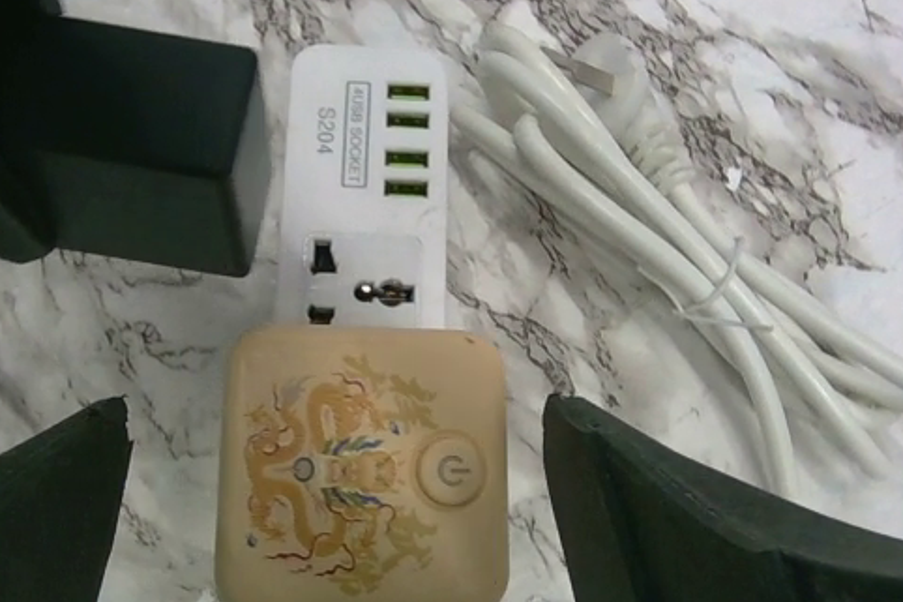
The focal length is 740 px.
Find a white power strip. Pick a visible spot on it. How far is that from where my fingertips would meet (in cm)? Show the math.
Where the fingertips would meet: at (338, 418), depth ≈ 14.9 cm
White power strip: at (368, 120), depth ≈ 22.0 cm
Forward = object depth - fingertip depth = 22.0 - 14.9 = 7.1 cm
Right of the fingertips ≈ 0.6 cm
Down from the fingertips ≈ -8.0 cm
Distance = √(forward² + right² + down²) = √(7.1² + 0.6² + (-8.0)²) = 10.7 cm
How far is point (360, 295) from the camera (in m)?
0.209
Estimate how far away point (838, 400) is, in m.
0.209
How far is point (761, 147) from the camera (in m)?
0.255
